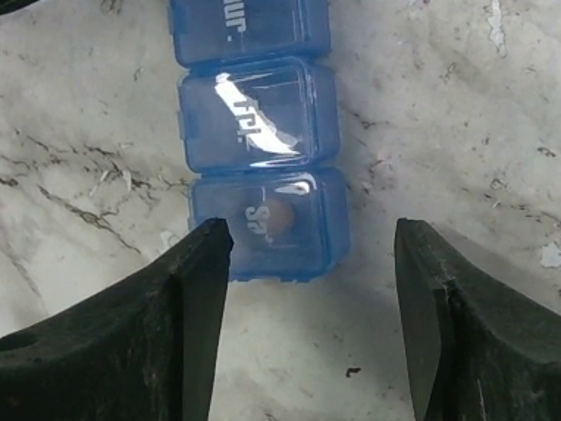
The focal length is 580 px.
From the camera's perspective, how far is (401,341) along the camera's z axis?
0.542 feet

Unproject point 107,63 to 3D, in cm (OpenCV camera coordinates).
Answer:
(-5.7, -4.9, 19.4)

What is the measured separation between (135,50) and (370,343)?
0.386ft

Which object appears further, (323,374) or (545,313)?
(323,374)

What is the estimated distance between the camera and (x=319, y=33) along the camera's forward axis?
5.80 inches

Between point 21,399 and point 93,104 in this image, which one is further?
point 93,104

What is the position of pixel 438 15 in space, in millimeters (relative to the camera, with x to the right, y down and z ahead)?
(42, -51, 146)

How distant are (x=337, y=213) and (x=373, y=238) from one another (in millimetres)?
17

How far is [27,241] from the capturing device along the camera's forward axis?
222 millimetres

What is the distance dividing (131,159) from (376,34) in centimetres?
9.1

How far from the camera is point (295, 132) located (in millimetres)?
146

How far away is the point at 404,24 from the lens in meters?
0.150

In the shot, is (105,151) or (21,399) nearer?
(21,399)

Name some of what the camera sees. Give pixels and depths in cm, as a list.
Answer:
- strip [256, 85]: 14.9 cm
- round brown pill [285, 223]: 15.1 cm

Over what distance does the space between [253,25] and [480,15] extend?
59mm

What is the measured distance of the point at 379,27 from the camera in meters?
0.153

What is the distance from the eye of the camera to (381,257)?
0.537 ft

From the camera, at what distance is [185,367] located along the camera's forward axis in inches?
4.18
